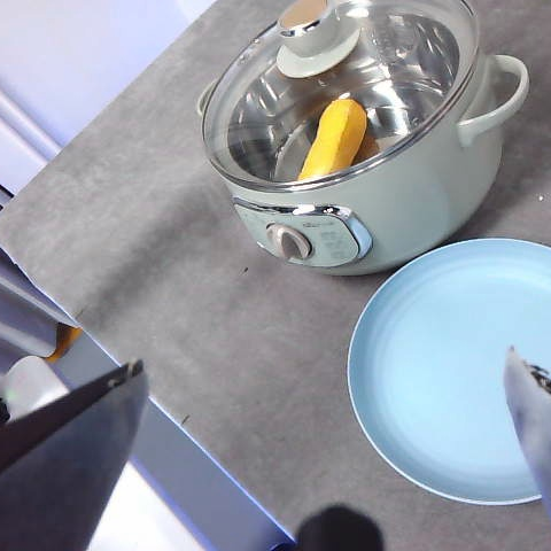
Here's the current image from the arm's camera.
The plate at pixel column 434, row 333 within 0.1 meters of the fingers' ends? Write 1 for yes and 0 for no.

0

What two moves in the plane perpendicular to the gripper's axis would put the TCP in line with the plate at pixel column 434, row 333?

0.083 meters to the right, then 0.120 meters down

